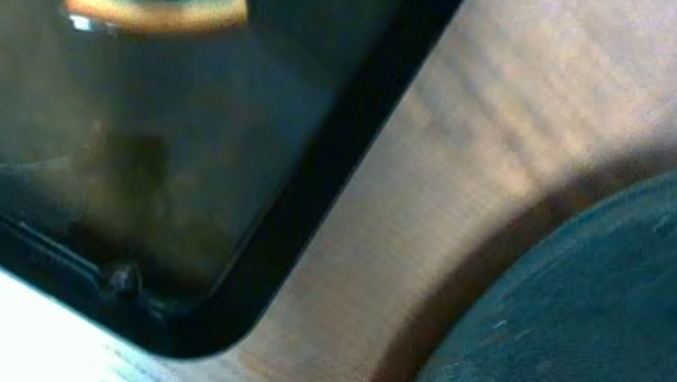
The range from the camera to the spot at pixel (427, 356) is 25 centimetres.
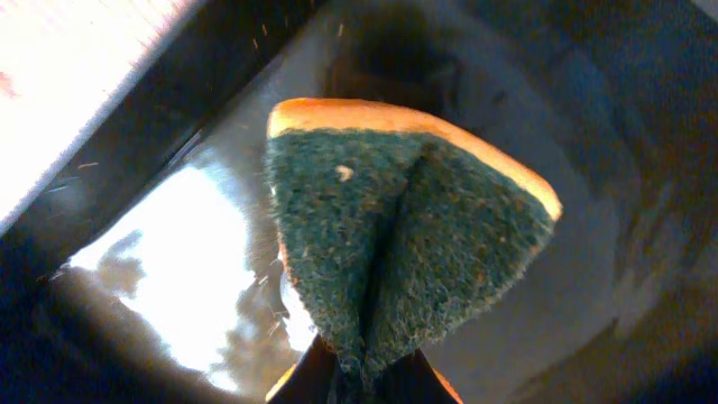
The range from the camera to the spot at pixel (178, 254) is 12 centimetres.
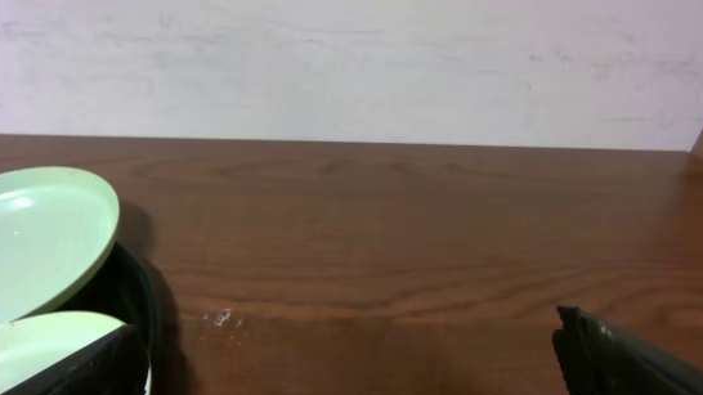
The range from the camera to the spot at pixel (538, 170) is 58 centimetres.
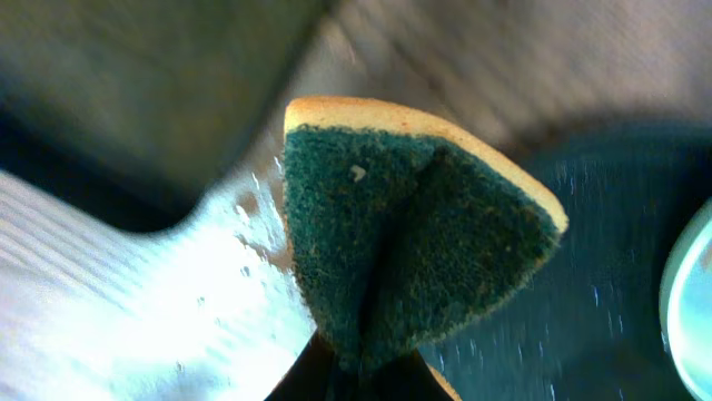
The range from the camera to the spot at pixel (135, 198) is 18 centimetres.
